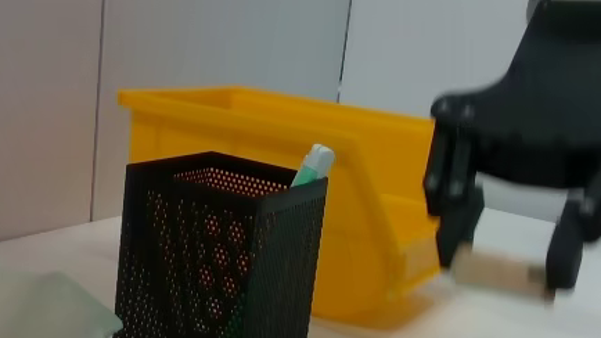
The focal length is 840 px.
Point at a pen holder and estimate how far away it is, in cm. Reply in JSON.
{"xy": [219, 252], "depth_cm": 37.1}
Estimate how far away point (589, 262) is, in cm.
74.2
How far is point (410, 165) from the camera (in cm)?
61.0
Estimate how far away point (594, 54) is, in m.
0.375
